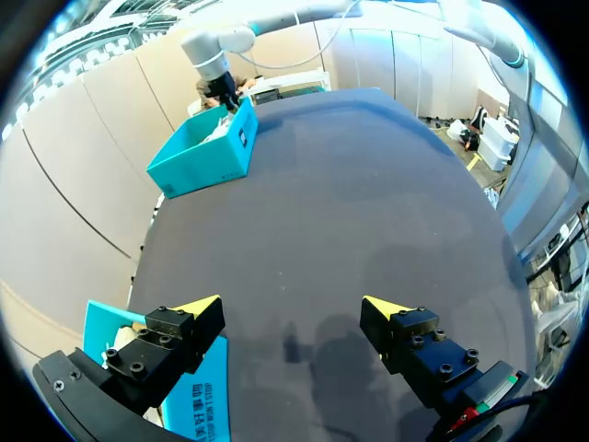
Determine the distance from point (x=141, y=125) to point (x=175, y=94). Report lengths in mm. Return JSON.
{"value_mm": 586}
If you measured straight from point (x=248, y=345) to point (x=380, y=132) with a ruler, what would you get? Report lengths in mm. Return JSON.
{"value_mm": 667}
I need the actual distance from point (x=290, y=88) to point (x=287, y=359), not the on-screen one. Report lengths in mm. Return JSON.
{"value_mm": 2377}
How far back from the lens is point (x=290, y=88)? Report lengths in mm. Return JSON.
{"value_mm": 1832}
Which lies at the greater depth: point (x=244, y=247) or point (x=287, y=359)? Return JSON.
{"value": "point (x=244, y=247)"}
